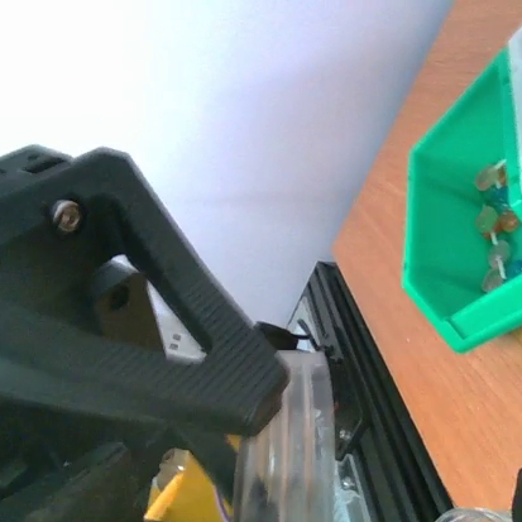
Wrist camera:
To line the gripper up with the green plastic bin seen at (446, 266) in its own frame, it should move 0.088 metres right and 0.070 metres down.
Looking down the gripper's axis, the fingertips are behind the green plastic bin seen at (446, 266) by 0.290 metres.
